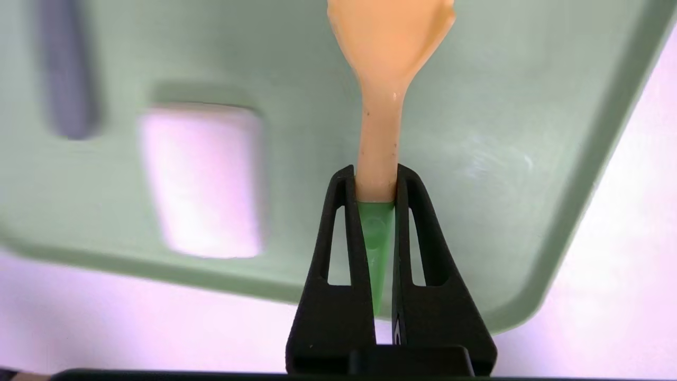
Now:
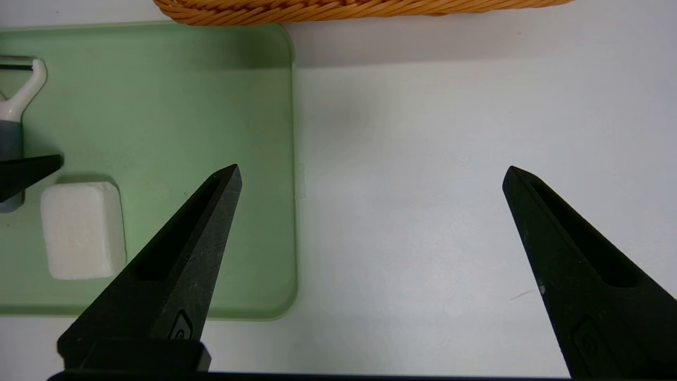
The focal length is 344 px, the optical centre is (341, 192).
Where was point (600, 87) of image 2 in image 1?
out of view
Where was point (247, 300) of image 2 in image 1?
hidden
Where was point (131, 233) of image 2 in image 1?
[278, 190]
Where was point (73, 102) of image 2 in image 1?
out of view
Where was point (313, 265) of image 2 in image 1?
[558, 274]
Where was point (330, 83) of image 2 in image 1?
out of view
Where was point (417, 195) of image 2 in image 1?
out of view
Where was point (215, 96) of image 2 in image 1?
out of view
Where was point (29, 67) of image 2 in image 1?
out of view
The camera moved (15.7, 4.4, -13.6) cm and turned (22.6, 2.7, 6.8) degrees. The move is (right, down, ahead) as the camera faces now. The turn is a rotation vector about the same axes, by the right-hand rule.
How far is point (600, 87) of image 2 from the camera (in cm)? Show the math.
Same point in image 1: out of view, so can't triangulate
Depth by eye ≈ 29.3 cm
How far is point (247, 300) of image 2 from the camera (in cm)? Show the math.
Same point in image 1: hidden, so can't triangulate
Depth by eye ≈ 32.1 cm
